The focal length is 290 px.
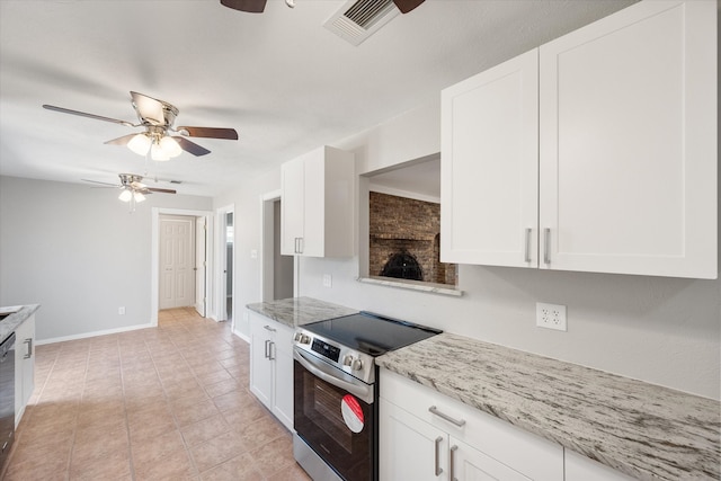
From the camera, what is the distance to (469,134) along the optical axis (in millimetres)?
1427

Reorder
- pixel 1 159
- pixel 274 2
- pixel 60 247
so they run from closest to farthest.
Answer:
pixel 274 2
pixel 1 159
pixel 60 247

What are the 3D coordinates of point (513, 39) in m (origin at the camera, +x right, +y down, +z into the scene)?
(0.72, -0.95, 1.39)

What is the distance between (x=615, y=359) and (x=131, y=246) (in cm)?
623

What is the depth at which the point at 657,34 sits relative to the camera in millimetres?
951

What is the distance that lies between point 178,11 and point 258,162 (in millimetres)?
2319

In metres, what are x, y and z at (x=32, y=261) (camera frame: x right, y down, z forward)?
(-4.69, 0.31, 4.18)

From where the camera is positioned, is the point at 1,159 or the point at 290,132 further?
the point at 1,159

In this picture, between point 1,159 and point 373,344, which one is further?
point 1,159

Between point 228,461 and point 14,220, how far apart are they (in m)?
4.76

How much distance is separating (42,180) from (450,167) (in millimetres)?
5786

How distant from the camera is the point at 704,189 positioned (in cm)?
87

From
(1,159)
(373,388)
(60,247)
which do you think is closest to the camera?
(373,388)

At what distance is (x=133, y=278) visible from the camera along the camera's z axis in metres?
4.97

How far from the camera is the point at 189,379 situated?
10.5ft

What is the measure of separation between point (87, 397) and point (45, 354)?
6.09 ft

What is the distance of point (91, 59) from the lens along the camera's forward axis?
150cm

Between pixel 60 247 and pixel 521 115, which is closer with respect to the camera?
pixel 521 115

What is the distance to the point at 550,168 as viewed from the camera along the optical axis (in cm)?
118

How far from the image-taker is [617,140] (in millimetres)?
1031

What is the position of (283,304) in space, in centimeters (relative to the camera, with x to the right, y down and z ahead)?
(-73, 60, 275)

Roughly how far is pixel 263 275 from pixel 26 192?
3.57 metres

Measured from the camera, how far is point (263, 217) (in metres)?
4.05
